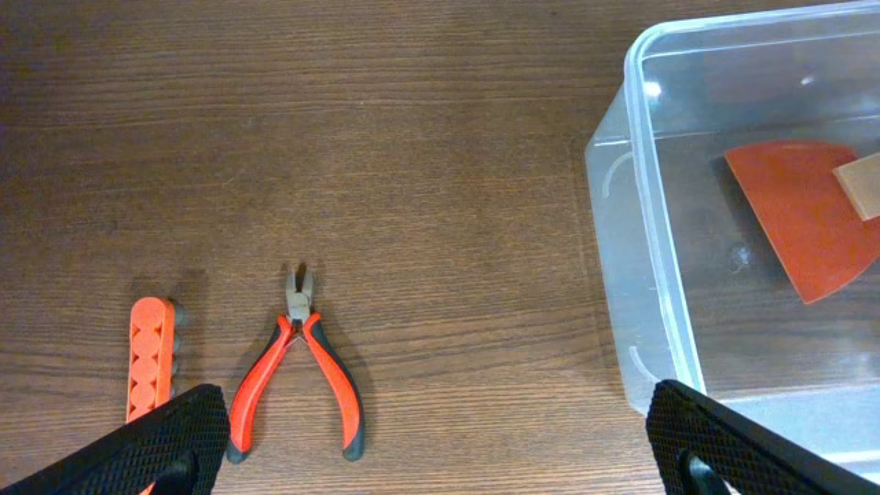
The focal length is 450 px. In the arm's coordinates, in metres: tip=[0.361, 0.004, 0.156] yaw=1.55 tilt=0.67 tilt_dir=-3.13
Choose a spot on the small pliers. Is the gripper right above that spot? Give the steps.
Small pliers: pixel (300, 315)
Where the gripper would land: (447, 368)
Error right in the picture ≈ -0.085 m
Error up in the picture ≈ 0.029 m
Picture right, in the arm's axes = (cos(yaw), sin(yaw)) = (cos(1.55), sin(1.55)) = (0.021, 1.000)
Picture up, in the arm's axes = (-sin(yaw), cos(yaw)) = (-1.000, 0.021)
Move = error right × picture right + error up × picture up = -0.085 × (0.021, 1.000) + 0.029 × (-1.000, 0.021) = (-0.031, -0.084) m
New position = tip + move = (0.361, 0.004) + (-0.031, -0.084) = (0.330, -0.080) m
Distance to move = √((-0.031)² + (-0.084)²) = 0.090 m
Lined up (within 0.02 m)? 0.090 ≥ 0.02, so no
